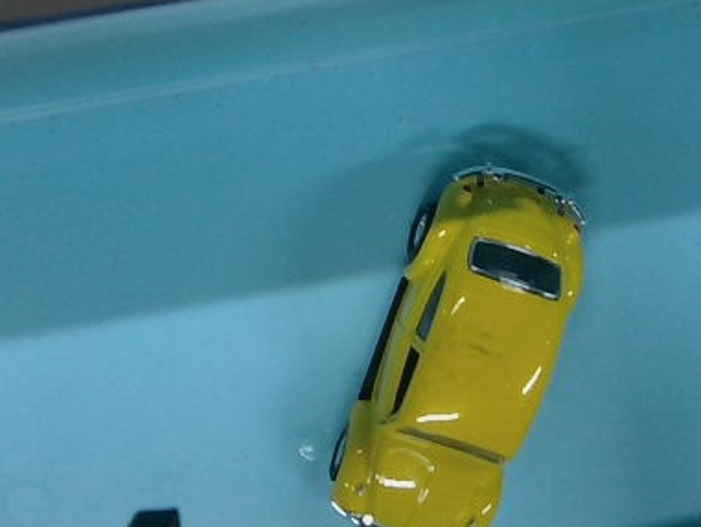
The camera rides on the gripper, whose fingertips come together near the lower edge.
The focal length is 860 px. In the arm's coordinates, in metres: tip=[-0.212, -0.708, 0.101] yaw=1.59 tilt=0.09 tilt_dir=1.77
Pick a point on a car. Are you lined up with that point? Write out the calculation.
Car: at (466, 352)
Where the gripper would land: (400, 423)
Offset right in the picture: about 0.016 m
Offset up in the picture: about 0.019 m
Picture right, in the arm's axes = (cos(yaw), sin(yaw)) = (cos(1.59), sin(1.59)) = (-0.019, 1.000)
Picture up, in the arm's axes = (-sin(yaw), cos(yaw)) = (-1.000, -0.019)
Move = offset right * picture right + offset up * picture up = 0.016 * (-0.019, 1.000) + 0.019 * (-1.000, -0.019) = (-0.019, 0.016) m
Goal = tip + move = (-0.212, -0.708) + (-0.019, 0.016) = (-0.231, -0.692) m
Distance to move = sqrt((-0.019)^2 + 0.016^2) = 0.025 m
Lined up (within 0.02 m)? 0.025 >= 0.02, so no
